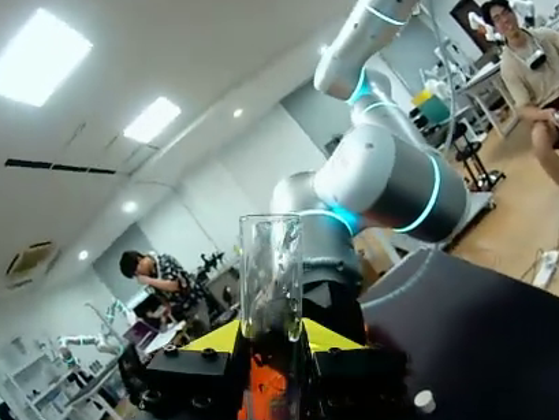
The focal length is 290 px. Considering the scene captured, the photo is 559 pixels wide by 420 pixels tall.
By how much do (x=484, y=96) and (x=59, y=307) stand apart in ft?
26.489

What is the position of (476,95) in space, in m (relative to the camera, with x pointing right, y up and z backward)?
(2.325, 1.354, -2.648)

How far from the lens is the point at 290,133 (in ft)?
17.114

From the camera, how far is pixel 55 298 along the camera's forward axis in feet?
12.993

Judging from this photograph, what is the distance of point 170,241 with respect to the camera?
5.242 m

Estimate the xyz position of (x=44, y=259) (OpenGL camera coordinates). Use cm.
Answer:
(-351.9, -72.9, -325.9)

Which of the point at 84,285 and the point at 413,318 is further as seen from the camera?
the point at 84,285

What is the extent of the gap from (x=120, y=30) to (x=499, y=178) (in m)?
3.265

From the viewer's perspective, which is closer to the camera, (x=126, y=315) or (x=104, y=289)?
(x=126, y=315)

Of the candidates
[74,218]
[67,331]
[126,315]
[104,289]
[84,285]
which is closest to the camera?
[126,315]

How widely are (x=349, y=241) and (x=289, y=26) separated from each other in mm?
3587

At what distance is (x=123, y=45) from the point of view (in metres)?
1.665

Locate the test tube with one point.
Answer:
(272,283)

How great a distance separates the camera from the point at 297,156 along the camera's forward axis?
5.223 m

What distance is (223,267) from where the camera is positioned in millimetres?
4260

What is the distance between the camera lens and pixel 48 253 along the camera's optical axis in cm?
328.1

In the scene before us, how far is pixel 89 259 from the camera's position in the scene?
4787mm

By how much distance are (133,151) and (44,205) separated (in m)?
1.282
